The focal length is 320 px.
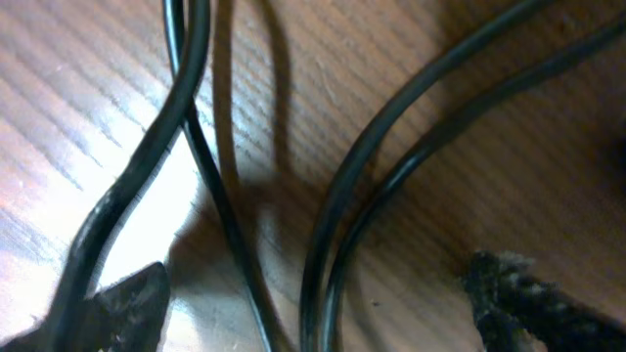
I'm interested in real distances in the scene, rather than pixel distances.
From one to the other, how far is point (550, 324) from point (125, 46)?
0.390 ft

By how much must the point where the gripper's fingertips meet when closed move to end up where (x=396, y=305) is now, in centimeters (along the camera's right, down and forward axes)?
(2.7, 0.6, 0.5)

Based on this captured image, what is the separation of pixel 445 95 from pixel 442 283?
0.056m

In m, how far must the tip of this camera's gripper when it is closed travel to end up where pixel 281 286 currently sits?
0.010

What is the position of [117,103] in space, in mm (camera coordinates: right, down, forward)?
(-53, -20, 87)

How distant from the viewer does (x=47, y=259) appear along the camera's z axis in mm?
99

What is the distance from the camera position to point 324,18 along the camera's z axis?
80 mm

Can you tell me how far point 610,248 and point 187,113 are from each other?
128 mm

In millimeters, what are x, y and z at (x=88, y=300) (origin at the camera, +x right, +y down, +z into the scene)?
(-49, 28, 70)

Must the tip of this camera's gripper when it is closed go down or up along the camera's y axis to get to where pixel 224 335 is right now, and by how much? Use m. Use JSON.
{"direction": "down", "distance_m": 0.018}

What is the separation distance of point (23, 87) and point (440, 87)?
0.113 m

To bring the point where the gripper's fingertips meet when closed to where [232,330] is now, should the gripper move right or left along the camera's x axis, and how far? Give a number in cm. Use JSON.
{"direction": "left", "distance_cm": 2.5}

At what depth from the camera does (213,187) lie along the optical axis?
0.091 metres

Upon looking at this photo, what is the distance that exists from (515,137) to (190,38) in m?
0.090

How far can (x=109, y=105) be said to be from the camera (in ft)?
0.285

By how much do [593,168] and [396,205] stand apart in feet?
0.180

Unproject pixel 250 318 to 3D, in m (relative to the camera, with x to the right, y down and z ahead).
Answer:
(-0.019, 0.046, 0.102)

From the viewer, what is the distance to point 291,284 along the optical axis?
3.88 inches

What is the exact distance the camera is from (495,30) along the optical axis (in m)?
0.079

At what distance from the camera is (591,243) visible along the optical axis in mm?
93

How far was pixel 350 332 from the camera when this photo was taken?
0.102 metres

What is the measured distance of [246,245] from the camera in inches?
3.76
